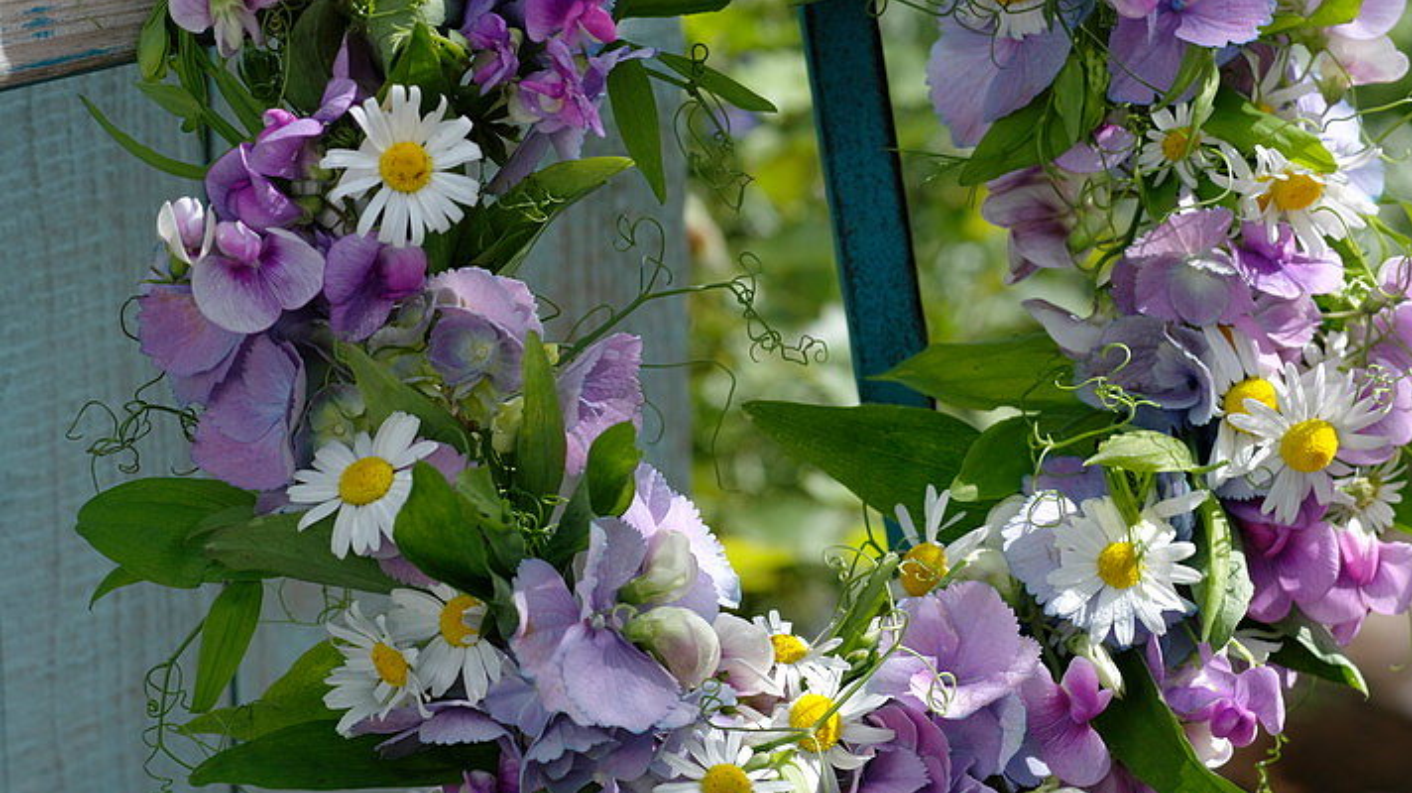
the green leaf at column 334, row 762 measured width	0.6 in
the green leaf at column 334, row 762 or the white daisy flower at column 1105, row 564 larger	the green leaf
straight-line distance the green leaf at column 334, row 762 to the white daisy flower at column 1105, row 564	7.1 in
